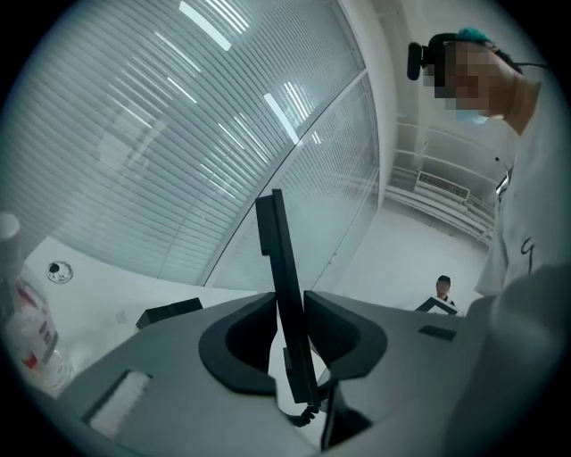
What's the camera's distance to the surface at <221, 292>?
45.7cm from the camera.
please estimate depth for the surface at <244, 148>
Around 37.1cm.
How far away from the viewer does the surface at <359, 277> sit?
It's roughly 198.1cm from the lens.
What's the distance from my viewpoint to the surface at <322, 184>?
About 70.8cm from the camera.
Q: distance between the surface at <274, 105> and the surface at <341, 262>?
The distance is about 169.8cm.
